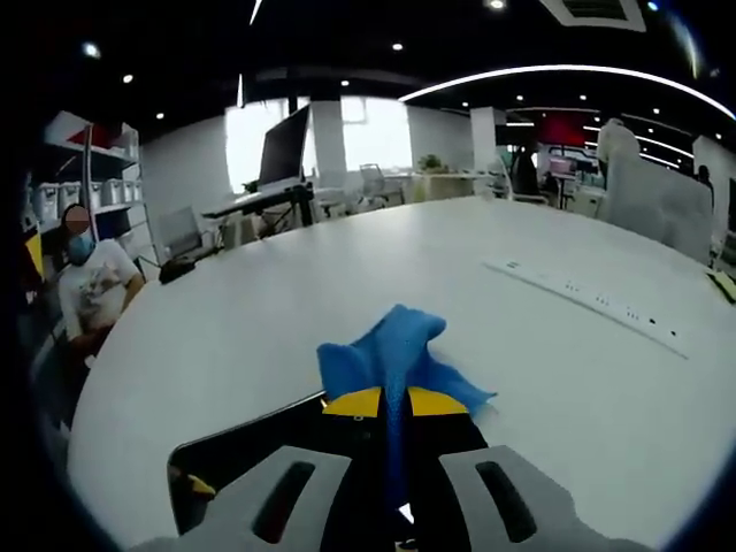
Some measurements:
For this image, is point <434, 306> less than 51 cm away from the camera? Answer yes or no.
Answer: yes
does point <253, 151> sit closer to the lens than point <558, 320> does
Answer yes or no.
Answer: no
If you measured straight from point <558, 320> to point <434, 306> with a ruler, what would you get? I need it in centimetres. Number only.
Answer: 11.9
In the actual world, point <437, 293> is how far from point <289, 403>? I need it in centimetres. Number only.
Answer: 17.0
Camera-wise, point <260, 108> or point <437, 293>, which is closer?
Answer: point <437, 293>
